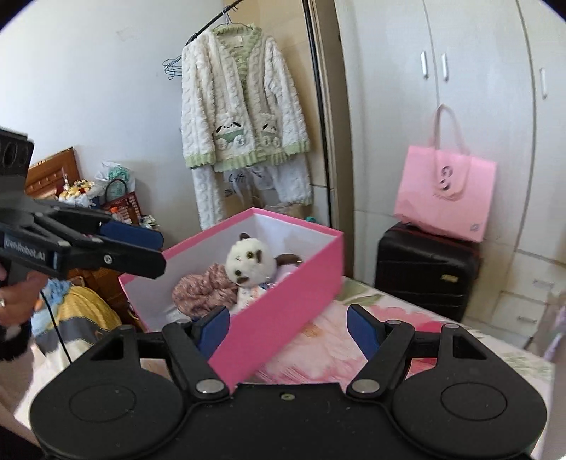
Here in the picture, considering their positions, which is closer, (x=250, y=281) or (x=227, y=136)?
(x=250, y=281)

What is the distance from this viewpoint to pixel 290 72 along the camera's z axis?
1064 millimetres

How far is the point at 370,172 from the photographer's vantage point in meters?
0.97

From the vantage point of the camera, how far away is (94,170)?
1128mm

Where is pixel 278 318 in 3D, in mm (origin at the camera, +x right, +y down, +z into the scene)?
(-11, 82, 316)

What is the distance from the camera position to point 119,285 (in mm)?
1100

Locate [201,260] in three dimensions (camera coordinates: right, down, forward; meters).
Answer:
(-0.149, 0.016, 0.447)

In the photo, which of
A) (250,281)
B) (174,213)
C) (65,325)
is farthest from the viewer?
(174,213)

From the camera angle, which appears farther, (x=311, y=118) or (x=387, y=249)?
(x=311, y=118)

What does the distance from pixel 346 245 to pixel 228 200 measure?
750mm

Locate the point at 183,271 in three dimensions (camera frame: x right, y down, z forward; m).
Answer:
(-0.176, 0.034, 0.422)

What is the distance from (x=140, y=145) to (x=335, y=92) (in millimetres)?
1094

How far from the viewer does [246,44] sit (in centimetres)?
85.3

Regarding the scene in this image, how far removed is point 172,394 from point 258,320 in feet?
0.80

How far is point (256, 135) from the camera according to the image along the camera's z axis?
3.364 feet

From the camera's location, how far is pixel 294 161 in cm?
124.0

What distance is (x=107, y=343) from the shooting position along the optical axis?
0.229 feet

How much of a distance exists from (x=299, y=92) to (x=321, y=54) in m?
0.23

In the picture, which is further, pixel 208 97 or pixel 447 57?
pixel 208 97

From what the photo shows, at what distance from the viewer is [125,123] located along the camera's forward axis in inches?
45.38

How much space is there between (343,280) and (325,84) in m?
0.98

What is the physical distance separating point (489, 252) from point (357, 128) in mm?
690

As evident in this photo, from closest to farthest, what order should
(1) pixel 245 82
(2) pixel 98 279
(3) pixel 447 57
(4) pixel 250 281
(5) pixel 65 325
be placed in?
(4) pixel 250 281, (3) pixel 447 57, (5) pixel 65 325, (1) pixel 245 82, (2) pixel 98 279
